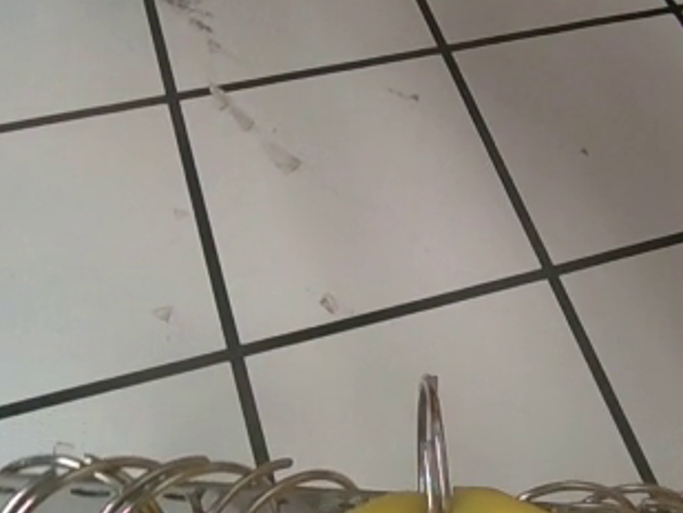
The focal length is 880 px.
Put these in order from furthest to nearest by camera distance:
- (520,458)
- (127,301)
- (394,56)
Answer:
(394,56)
(127,301)
(520,458)

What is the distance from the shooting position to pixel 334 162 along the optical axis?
0.961ft

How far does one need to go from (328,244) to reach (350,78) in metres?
0.07

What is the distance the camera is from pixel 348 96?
1.010ft

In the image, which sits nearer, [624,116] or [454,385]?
[454,385]

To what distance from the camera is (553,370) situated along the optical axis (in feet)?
0.84

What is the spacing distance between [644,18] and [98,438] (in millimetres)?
252

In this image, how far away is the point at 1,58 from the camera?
31.2cm

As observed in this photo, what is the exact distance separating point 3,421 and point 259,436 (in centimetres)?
6.8

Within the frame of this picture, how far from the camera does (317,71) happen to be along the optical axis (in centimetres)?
31.4

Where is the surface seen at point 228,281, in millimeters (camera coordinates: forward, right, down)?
(268, -33, 7)

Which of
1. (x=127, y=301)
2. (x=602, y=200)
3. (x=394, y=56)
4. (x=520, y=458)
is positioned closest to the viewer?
(x=520, y=458)

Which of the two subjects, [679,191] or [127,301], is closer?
[127,301]

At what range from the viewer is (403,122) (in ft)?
0.99

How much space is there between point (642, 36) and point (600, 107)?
4.4 cm

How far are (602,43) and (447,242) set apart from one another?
0.11 metres

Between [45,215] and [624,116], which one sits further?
[624,116]

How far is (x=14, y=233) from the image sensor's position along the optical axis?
27.5 cm

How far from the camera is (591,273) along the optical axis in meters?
0.27

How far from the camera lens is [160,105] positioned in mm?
303

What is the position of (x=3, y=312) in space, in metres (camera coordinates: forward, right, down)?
(0.260, -0.096, 0.016)

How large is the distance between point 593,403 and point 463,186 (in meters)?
0.08

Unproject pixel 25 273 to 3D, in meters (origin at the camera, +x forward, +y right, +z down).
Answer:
(0.268, -0.093, 0.005)
